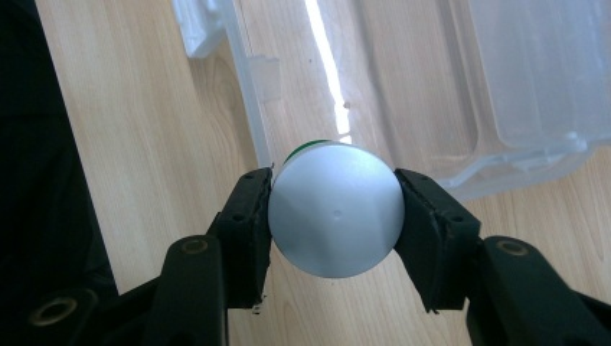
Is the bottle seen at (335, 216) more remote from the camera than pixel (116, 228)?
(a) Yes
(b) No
b
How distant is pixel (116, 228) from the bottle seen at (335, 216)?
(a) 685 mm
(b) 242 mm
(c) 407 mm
b
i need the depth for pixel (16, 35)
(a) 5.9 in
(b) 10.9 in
b
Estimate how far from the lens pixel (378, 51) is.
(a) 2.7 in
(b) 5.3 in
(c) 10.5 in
c
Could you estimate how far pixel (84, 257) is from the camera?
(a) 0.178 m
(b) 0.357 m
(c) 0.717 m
b
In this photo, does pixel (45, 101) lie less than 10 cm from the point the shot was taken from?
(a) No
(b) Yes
a
